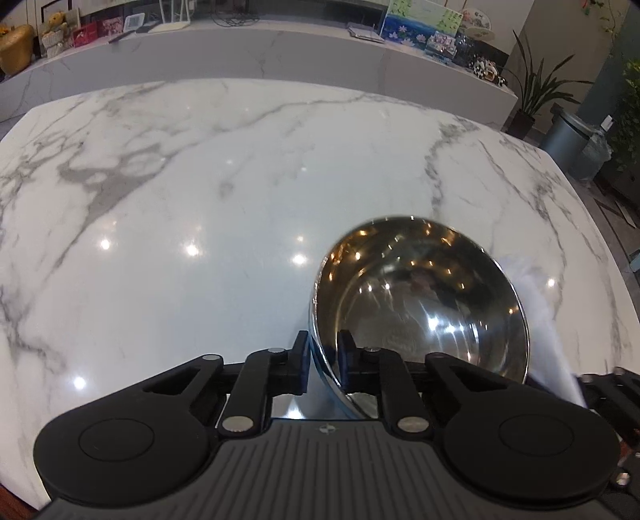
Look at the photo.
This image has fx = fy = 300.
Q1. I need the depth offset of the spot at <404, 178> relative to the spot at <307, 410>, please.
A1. Approx. 14.5 centimeters

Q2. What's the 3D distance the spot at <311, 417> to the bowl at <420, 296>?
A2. Approx. 10.3 centimeters

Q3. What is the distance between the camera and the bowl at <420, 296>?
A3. Approx. 18.3 centimeters

